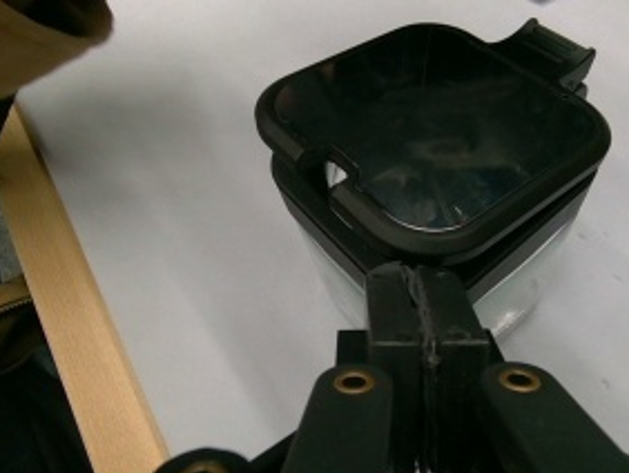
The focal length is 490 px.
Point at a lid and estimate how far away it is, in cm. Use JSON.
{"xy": [431, 123], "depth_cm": 12.8}
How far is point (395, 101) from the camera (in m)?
0.134
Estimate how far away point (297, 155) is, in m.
0.125
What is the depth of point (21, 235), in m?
0.243
